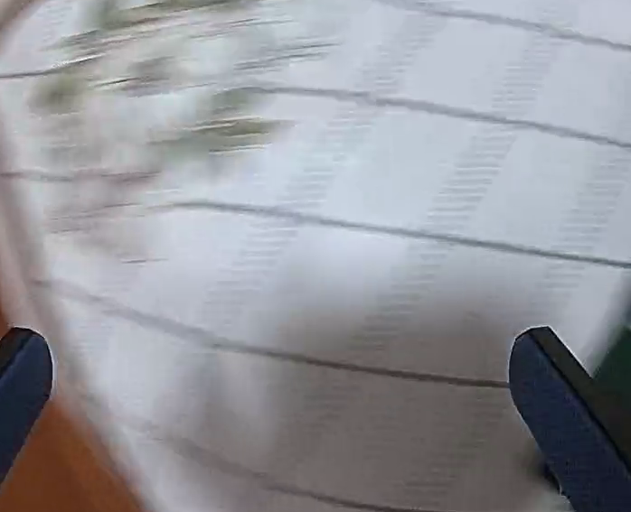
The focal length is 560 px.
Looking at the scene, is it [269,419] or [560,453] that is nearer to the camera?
[560,453]

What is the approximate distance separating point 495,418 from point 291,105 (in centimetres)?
15.2

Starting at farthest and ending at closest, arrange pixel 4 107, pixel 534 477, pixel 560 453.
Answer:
pixel 4 107, pixel 534 477, pixel 560 453

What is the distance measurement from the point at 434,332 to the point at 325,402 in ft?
0.165

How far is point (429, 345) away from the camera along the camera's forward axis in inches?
8.25

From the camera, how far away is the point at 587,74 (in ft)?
0.755

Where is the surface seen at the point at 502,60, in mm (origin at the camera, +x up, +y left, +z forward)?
(86, -86, 231)

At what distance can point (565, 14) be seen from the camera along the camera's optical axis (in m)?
0.236

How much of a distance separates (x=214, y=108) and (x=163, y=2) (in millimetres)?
68

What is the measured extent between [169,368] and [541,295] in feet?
0.522

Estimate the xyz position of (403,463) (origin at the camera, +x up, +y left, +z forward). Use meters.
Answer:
(-0.083, -0.035, 0.207)

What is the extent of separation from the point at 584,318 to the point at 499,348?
0.039 metres

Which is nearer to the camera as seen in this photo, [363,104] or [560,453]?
[560,453]

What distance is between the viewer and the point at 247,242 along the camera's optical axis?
22.4cm

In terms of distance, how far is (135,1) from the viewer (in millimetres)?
246

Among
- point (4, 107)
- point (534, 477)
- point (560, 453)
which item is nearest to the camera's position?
point (560, 453)

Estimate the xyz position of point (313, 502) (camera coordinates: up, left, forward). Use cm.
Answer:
(-10.4, 0.0, 21.8)

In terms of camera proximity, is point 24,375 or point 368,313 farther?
point 368,313

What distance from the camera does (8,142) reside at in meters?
0.260

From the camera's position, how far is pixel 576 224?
216mm

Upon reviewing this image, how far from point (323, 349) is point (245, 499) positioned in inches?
3.10

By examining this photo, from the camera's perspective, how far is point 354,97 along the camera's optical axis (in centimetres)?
22.7

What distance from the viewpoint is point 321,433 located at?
0.217 m
